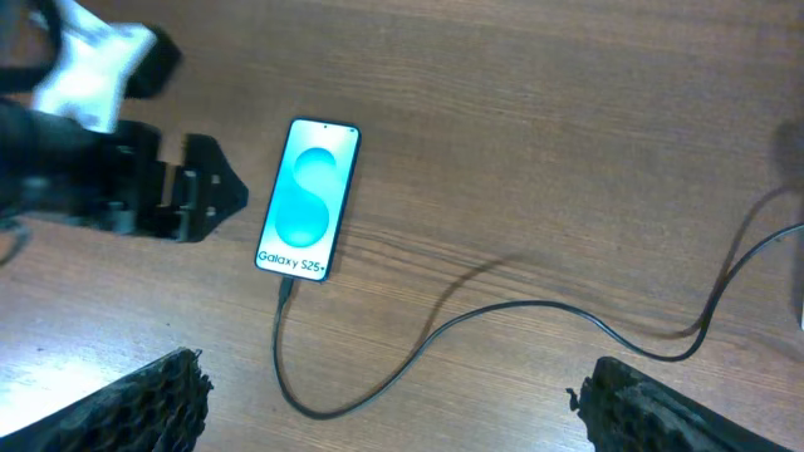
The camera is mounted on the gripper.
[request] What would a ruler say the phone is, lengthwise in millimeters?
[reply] 159 mm
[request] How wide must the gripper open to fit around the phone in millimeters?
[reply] 74 mm
